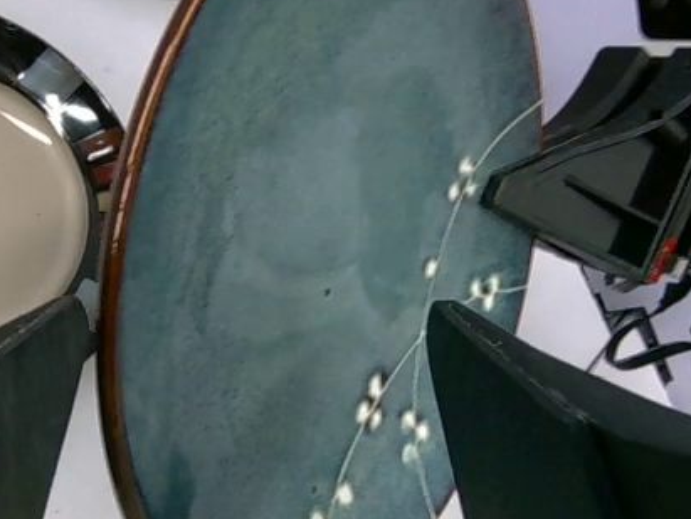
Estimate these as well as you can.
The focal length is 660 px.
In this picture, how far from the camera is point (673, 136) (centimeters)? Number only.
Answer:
26.7
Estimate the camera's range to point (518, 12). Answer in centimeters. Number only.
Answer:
21.7
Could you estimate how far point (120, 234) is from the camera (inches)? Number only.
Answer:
3.9
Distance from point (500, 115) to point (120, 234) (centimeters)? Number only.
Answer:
16.9
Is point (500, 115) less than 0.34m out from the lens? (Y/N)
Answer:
Y
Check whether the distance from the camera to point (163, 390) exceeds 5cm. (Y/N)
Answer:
Y
